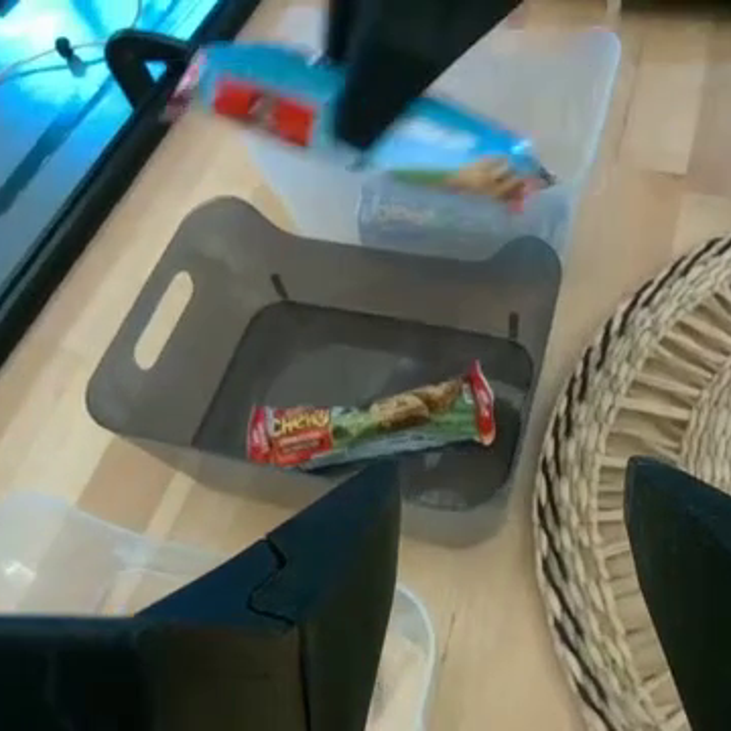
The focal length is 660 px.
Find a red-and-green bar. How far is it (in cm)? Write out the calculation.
Location: (376, 423)
Endpoints: (246, 437), (497, 400)
Size in pixels = √((497 − 246)² + (437 − 400)²) = 254 px
Actual size ≈ 13.2 cm
Depth = focal length × actual size / size in pixels = 660 × 13.2 / 254 = 34.3 cm
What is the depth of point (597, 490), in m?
0.320
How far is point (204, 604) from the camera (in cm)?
6.1
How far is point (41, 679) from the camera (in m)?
0.036
